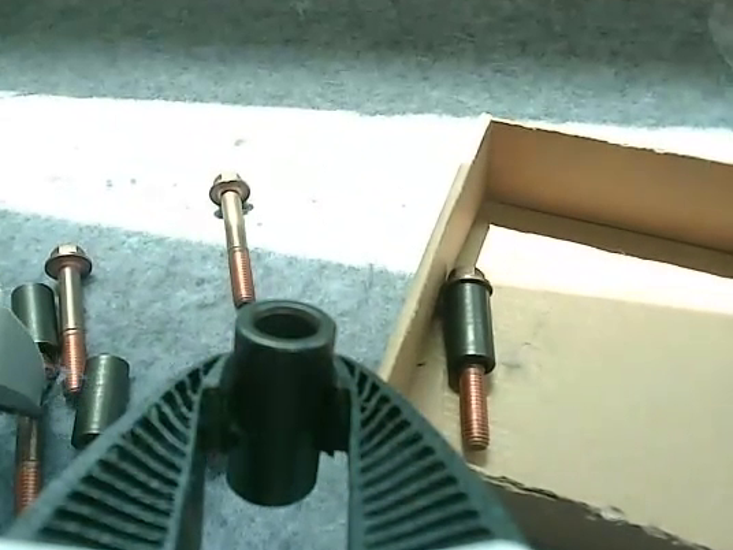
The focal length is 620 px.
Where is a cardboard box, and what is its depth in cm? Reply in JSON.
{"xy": [601, 240], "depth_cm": 28.0}
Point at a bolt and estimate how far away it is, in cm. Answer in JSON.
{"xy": [230, 192], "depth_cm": 30.4}
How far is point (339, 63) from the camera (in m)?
0.39
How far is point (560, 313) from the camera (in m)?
0.26
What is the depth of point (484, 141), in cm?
26.5
